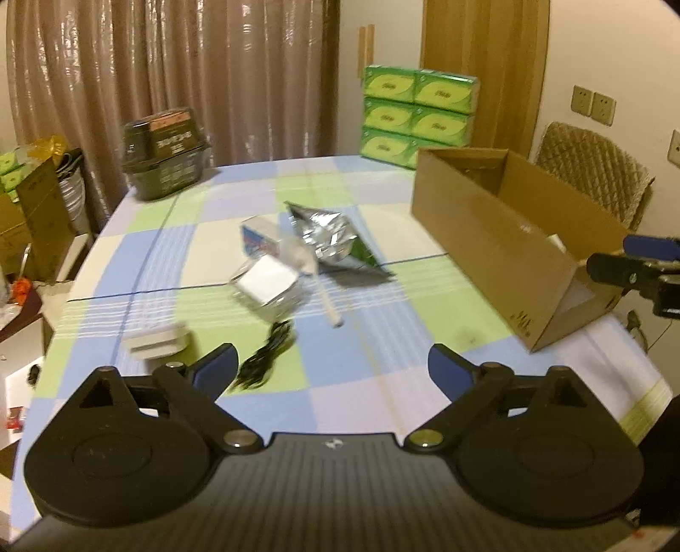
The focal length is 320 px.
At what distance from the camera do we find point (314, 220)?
44.3cm

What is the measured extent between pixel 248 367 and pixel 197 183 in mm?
515

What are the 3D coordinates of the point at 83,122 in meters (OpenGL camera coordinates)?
(-1.237, 0.737, -1.065)

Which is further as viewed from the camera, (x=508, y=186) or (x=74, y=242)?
(x=74, y=242)

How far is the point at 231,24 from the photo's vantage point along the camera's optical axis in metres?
1.087

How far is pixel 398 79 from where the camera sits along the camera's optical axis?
0.620 m

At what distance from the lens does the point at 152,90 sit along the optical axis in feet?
3.620

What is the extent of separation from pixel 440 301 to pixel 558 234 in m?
0.277

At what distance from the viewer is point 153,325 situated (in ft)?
1.093

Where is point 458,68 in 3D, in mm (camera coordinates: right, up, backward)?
(342, 559, -696)

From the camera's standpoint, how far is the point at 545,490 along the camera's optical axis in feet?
0.122

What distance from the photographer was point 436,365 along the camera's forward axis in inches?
4.99

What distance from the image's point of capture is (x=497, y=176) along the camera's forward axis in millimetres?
545

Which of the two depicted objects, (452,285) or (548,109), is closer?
(452,285)

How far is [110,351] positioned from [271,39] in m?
1.463

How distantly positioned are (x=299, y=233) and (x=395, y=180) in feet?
1.068
